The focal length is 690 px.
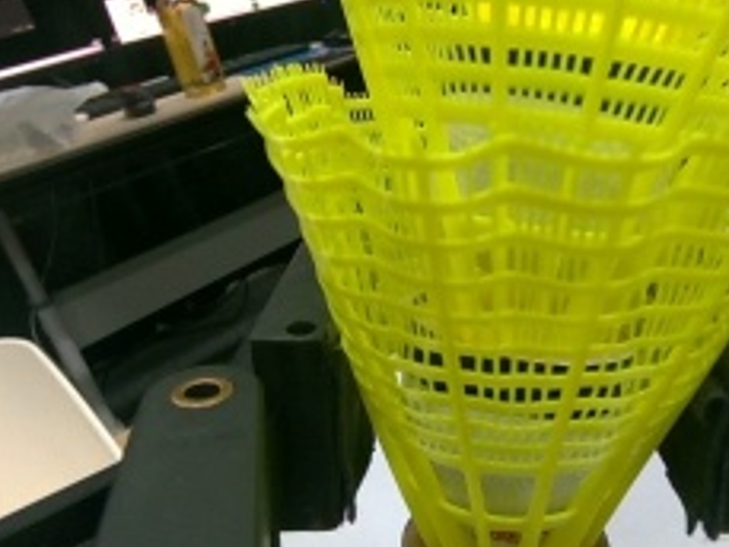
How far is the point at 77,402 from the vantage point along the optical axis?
0.227 m

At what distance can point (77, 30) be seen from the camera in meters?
1.620

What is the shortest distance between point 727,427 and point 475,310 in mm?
39

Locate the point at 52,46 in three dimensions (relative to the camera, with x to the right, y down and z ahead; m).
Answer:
(-0.661, -0.487, 1.605)

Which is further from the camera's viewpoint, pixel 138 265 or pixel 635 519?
pixel 138 265

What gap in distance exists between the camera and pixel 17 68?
1.577m

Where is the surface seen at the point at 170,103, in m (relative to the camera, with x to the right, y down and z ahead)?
(-0.371, -0.330, 1.423)

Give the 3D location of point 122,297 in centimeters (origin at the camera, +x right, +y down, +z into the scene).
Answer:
(-58.1, 6.1, 177.1)

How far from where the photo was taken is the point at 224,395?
7.9cm

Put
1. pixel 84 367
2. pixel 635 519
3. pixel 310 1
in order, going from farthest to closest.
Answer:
pixel 310 1 > pixel 84 367 > pixel 635 519

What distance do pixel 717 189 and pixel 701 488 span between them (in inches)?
1.78

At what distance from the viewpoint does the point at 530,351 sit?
0.223ft

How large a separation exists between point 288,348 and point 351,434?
0.015m

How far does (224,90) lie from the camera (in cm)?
141.1

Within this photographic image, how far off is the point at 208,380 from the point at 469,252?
0.037 m

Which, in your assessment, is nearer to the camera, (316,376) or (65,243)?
(316,376)

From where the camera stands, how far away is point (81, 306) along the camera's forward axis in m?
1.704

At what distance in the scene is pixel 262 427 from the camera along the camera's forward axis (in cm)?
7.4

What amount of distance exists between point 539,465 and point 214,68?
1.454 meters

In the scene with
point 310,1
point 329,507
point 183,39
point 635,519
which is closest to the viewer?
point 329,507

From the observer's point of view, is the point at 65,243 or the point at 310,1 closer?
the point at 65,243

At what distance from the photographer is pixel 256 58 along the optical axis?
1721 millimetres
